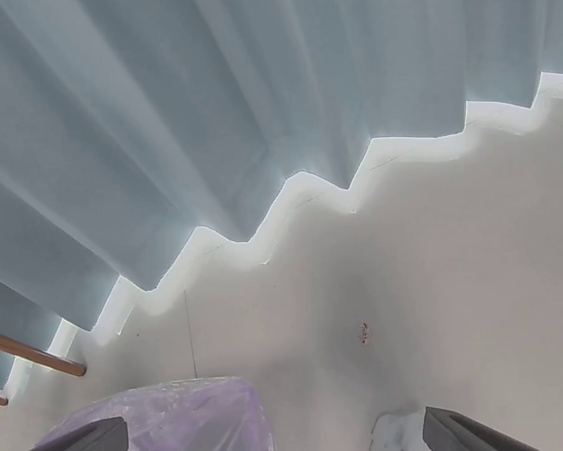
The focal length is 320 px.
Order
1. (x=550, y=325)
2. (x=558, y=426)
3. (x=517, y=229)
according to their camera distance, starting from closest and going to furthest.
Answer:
(x=558, y=426)
(x=550, y=325)
(x=517, y=229)

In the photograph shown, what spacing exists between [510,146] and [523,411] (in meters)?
0.450

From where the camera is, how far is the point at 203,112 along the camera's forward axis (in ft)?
1.431

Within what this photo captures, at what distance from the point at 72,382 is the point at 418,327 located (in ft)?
2.102

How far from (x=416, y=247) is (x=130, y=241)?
1.529 ft

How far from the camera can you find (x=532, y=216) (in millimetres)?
428

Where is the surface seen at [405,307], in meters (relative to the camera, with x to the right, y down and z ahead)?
(0.172, 0.110, 0.419)

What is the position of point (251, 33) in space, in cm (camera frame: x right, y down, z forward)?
(-3.7, -24.5, 38.7)

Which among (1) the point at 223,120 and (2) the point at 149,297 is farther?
(2) the point at 149,297

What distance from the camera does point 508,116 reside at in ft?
1.847

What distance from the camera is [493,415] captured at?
29.8cm

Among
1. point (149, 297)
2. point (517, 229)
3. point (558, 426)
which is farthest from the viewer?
point (149, 297)

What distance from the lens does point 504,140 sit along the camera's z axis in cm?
53.3

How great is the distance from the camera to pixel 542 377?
300 mm

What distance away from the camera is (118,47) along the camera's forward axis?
320 mm

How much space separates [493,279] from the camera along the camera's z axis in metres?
0.397

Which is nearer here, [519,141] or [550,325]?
[550,325]

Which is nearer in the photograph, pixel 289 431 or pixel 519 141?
pixel 289 431

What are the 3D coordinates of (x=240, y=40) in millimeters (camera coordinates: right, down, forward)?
(-52, -243, 398)

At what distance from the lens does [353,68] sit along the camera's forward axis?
45.1cm

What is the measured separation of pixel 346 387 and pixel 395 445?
10.9cm

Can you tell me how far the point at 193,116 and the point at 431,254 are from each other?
390mm

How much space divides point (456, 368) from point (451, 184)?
0.995ft
